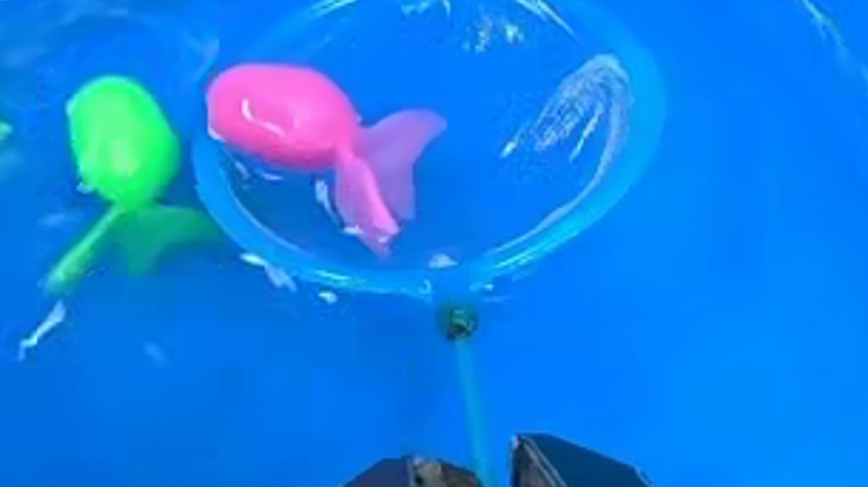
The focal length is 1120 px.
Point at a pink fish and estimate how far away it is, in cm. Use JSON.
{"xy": [283, 115], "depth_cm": 16.8}
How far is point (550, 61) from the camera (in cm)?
17.6
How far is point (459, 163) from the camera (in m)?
0.17
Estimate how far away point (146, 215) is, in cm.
18.2
